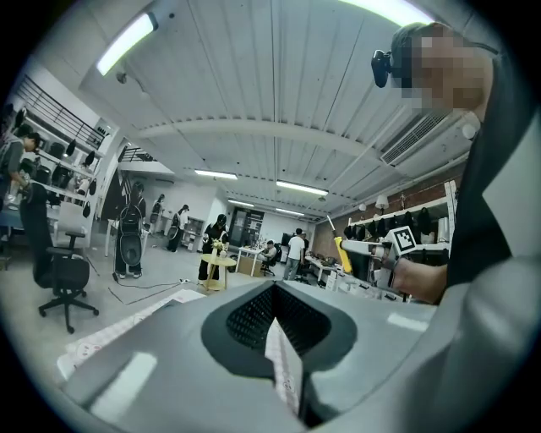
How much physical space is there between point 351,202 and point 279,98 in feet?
11.83

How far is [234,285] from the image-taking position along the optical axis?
2.59 m

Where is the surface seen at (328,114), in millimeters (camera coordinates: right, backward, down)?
(732, -1299, -1312)

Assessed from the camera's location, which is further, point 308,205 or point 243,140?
point 308,205

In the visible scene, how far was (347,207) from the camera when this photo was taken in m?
3.75

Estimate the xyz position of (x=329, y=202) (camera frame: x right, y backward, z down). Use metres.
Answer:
(2.017, -4.209, -0.503)

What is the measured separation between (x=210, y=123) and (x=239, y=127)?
55.9 cm

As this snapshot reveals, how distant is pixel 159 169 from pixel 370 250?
587.8 centimetres

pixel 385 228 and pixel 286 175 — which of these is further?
pixel 286 175

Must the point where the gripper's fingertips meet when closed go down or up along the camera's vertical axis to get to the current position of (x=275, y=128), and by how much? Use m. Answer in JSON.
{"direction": "up", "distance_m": 1.327}

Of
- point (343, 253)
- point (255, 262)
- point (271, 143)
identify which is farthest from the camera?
point (255, 262)

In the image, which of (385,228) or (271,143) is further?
(271,143)

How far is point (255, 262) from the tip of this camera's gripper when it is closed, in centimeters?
375.4

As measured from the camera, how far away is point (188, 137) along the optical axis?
7.213 ft

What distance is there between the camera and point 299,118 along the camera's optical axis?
1497 mm

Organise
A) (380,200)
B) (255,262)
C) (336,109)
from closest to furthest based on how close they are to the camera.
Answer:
(336,109)
(380,200)
(255,262)

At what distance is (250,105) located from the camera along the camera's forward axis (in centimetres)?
140.4

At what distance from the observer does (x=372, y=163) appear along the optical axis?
1.86 m

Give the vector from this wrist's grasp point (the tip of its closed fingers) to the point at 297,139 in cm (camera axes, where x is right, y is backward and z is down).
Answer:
(38.5, -158.5, -118.6)

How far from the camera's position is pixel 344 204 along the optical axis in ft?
13.16

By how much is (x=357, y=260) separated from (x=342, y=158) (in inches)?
92.37

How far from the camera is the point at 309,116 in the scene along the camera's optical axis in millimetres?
1406

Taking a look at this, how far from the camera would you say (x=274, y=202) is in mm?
5012

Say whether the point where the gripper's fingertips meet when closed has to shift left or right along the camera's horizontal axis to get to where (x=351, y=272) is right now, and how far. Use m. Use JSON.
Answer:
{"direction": "right", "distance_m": 0.209}

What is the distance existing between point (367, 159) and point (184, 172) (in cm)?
506.8

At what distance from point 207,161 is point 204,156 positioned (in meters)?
0.26

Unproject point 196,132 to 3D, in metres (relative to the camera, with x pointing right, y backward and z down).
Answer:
(-1.310, -1.823, -1.491)
